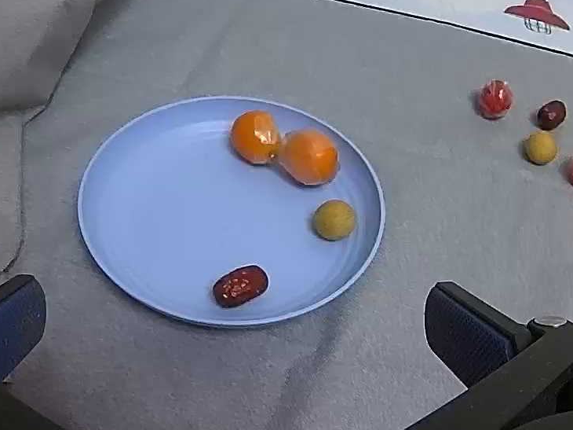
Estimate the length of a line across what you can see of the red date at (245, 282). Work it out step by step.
True span: about 3.4 cm
Endpoints: (215, 300), (265, 272)
Span in pixels = sqrt((265 - 215)^2 + (300 - 272)^2) = 57 px
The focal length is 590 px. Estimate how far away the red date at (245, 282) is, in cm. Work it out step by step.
Depth = focal length * true span / span in pixels = 590 * 3.4 / 57 = 35.2 cm
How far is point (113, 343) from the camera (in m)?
0.326
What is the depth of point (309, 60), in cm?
53.7
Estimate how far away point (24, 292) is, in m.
0.121
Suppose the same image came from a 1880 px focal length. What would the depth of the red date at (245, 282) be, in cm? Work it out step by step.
Depth = focal length * true span / span in pixels = 1880 * 3.4 / 57 = 112.1 cm
